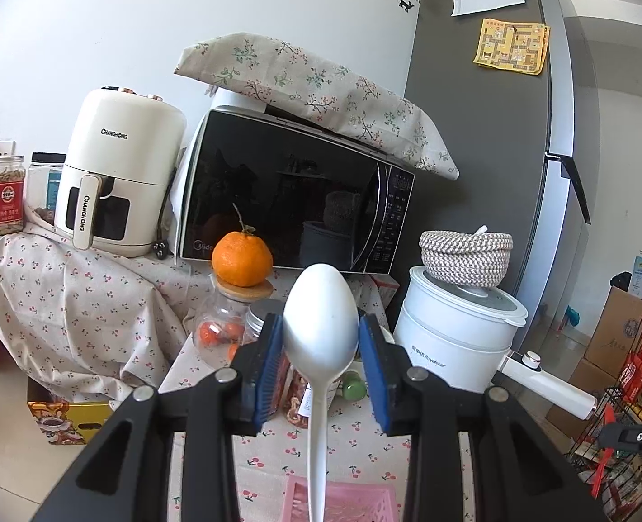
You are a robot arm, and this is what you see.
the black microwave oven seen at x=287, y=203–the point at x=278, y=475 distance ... 40.6 centimeters
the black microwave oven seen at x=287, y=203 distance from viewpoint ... 47.0 centimeters
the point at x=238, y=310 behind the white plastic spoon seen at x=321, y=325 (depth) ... 23.8 centimeters
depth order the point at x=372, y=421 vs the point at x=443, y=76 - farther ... the point at x=443, y=76
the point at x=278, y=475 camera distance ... 22.4 centimeters
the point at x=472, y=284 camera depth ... 39.5 centimeters
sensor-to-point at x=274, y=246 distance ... 48.9 centimeters
